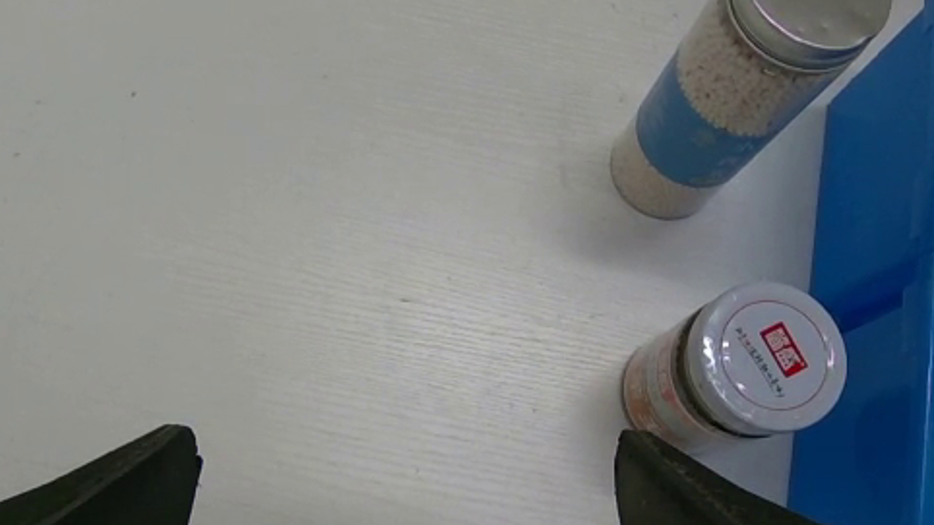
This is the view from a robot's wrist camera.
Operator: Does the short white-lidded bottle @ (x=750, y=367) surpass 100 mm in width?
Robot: nope
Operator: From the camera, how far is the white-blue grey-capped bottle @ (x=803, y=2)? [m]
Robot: 0.269 m
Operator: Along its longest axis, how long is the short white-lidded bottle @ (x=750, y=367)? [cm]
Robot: 10.2 cm
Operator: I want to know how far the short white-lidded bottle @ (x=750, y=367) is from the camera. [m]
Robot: 0.295 m
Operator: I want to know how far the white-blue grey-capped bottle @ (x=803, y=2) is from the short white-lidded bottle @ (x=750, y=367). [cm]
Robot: 13.3 cm
